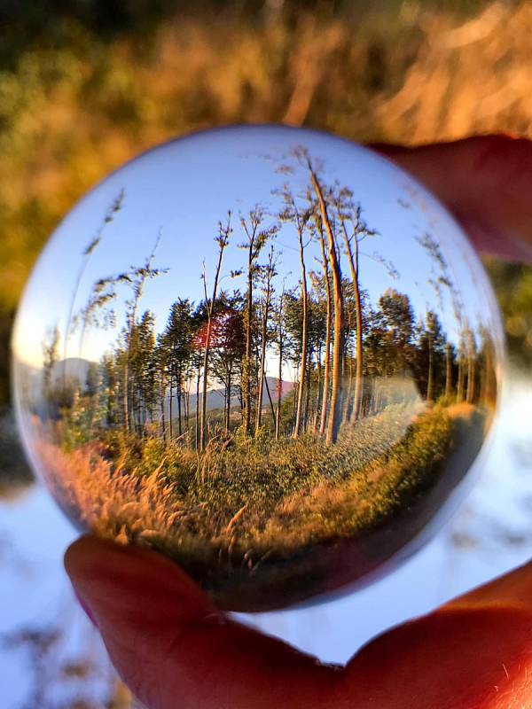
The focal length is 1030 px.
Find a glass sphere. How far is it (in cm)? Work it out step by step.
Position in the image: (258, 363)
Edges: (20, 310), (496, 409)
Size in the image = sqrt((496 - 20)^2 + (409 - 310)^2) = 486 px
True size ≈ 6.2 cm
Depth = focal length * true size / size in the image = 1030 * 6.2 / 486 = 13.1 cm
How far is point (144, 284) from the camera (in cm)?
12.8
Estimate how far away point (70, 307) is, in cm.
13.7
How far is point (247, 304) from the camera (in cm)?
12.4
